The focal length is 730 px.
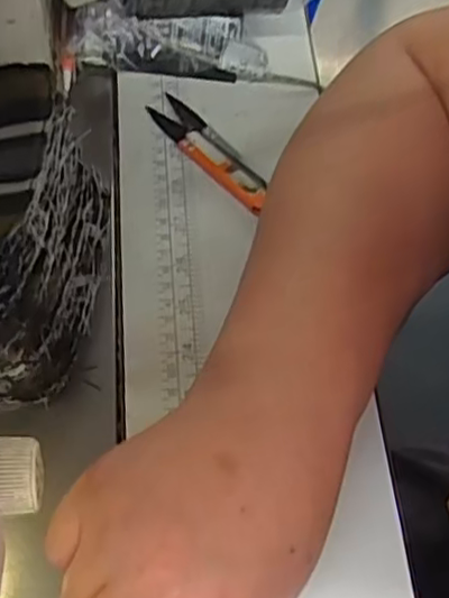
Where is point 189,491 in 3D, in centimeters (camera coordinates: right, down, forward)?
(-1.2, 6.4, 23.6)

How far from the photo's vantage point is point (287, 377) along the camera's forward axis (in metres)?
0.260

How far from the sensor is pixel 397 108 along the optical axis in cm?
34.6

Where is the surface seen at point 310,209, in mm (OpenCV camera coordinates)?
(36, -37, 324)

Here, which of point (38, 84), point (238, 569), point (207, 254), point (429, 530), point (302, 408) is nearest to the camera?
point (238, 569)

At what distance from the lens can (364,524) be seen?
30.6cm

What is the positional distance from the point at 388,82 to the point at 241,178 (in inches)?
3.48

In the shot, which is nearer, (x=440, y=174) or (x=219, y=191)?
(x=440, y=174)

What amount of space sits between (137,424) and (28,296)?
81mm

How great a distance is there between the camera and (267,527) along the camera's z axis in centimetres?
23.6

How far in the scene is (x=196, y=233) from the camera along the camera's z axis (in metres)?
0.390

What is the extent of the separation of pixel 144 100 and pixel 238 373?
0.741ft

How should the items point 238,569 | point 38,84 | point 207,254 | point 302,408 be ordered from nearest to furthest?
point 238,569
point 302,408
point 38,84
point 207,254

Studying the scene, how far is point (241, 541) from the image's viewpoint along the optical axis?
23.0 centimetres

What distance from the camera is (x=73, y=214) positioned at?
329 millimetres

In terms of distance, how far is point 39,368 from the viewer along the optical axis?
30.5 cm

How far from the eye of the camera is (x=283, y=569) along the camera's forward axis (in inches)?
9.23

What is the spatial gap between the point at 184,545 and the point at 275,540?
0.104 ft

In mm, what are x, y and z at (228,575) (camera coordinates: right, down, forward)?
(1, 88, 223)

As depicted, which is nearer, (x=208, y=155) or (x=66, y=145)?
(x=66, y=145)

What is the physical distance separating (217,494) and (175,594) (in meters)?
0.035

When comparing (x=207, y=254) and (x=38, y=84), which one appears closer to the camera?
(x=38, y=84)

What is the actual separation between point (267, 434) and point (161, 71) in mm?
271
